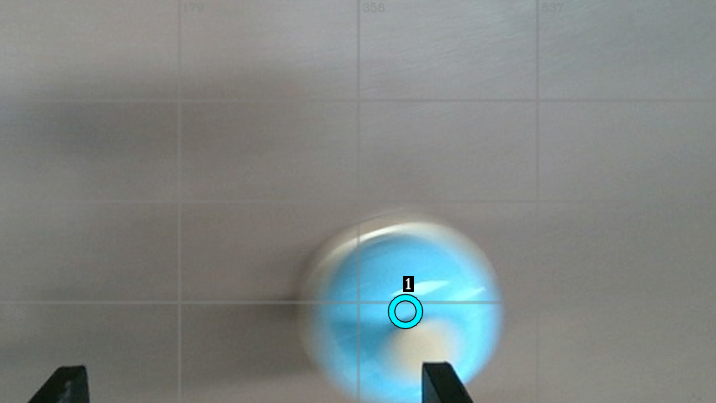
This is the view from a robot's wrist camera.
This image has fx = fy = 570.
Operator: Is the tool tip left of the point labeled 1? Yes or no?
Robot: yes
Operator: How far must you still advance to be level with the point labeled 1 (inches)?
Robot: 0.4 inches
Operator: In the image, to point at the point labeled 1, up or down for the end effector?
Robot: up
